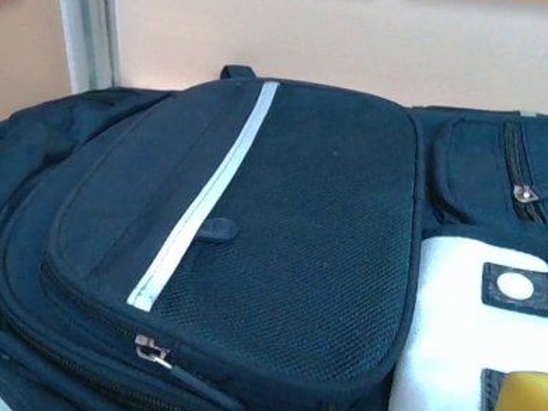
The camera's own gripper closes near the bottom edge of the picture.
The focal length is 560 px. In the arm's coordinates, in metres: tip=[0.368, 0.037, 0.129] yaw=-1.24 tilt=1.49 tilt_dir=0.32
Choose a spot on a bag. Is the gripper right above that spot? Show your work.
Bag: pixel (248, 261)
Spot straight below the gripper: below the image
Gap right in the image ≈ 0.013 m
Gap up in the image ≈ 0.120 m
Image right, in the arm's axes = (cos(yaw), sin(yaw)) = (cos(-1.24), sin(-1.24)) = (0.325, -0.946)
Image up, in the arm's axes = (-sin(yaw), cos(yaw)) = (0.946, 0.325)
Move = gap right × image right + gap up × image up = 0.013 × (0.325, -0.946) + 0.120 × (0.946, 0.325) = (0.118, 0.027) m
New position = tip + move = (0.368, 0.037) + (0.118, 0.027) = (0.486, 0.064) m
Length of the move = √(0.118² + 0.027²) = 0.121 m
Lined up (within 0.02 m)? 0.121 ≥ 0.02, so no
